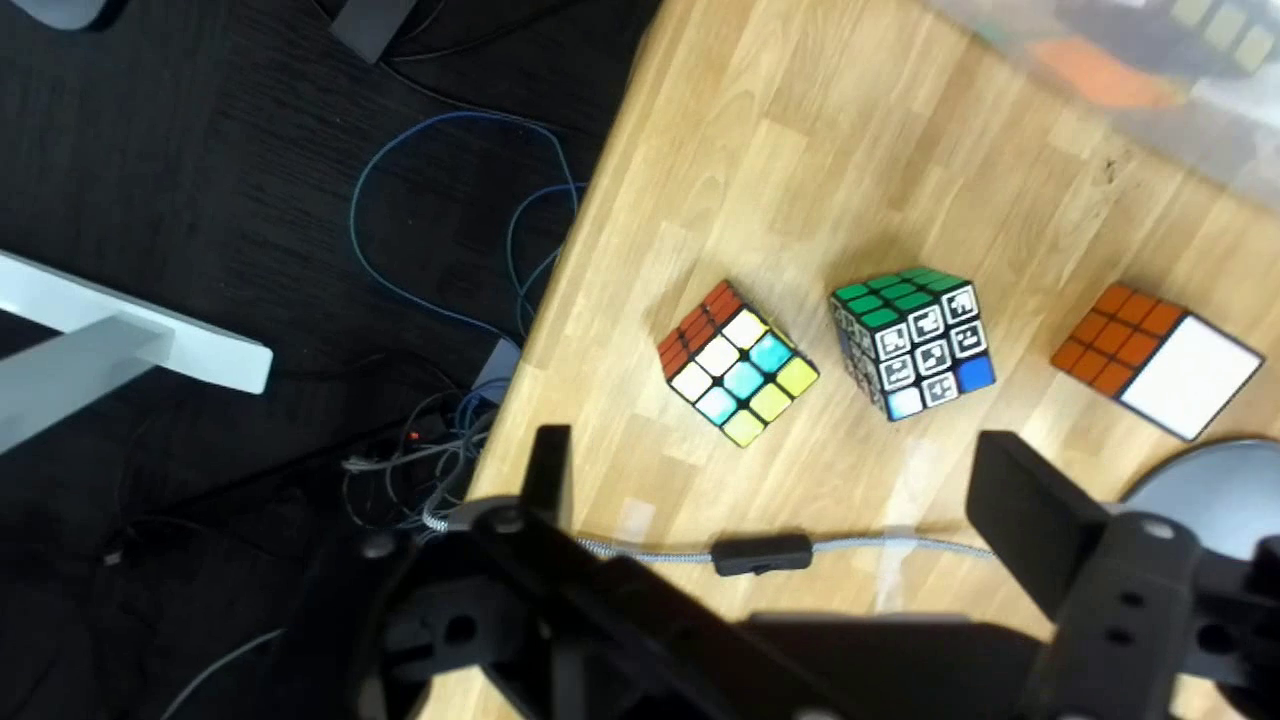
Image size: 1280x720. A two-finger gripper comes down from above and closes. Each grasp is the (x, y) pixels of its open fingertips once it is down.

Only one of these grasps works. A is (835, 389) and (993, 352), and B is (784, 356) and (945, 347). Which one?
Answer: A

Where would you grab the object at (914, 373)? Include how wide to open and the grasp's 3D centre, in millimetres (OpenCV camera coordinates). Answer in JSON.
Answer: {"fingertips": [[831, 373], [985, 300]], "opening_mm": 85, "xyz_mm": [138, -14, 380]}

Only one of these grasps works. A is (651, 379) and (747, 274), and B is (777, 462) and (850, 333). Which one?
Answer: A

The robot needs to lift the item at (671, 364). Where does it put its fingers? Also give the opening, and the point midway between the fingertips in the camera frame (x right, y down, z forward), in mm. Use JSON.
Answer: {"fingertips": [[653, 382], [816, 344]], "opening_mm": 87, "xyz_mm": [50, 0, 385]}

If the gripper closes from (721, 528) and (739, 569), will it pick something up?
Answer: Yes

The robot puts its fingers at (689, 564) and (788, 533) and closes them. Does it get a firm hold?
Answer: No

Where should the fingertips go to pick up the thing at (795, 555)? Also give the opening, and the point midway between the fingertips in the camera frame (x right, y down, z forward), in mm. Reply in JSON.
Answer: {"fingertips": [[713, 510], [762, 585]], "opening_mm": 63, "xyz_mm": [60, 113, 447]}

